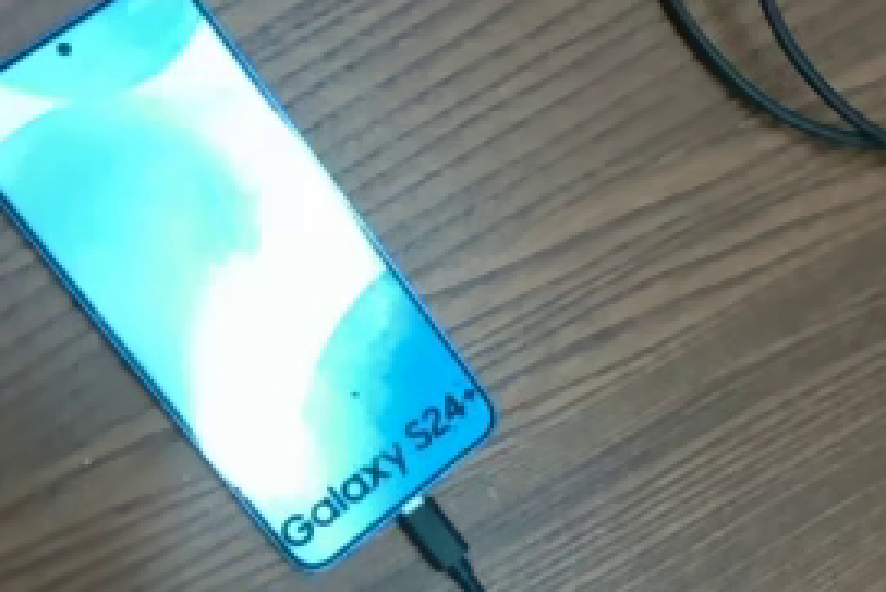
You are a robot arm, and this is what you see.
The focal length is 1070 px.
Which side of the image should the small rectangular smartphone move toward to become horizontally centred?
right
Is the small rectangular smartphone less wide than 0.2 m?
yes
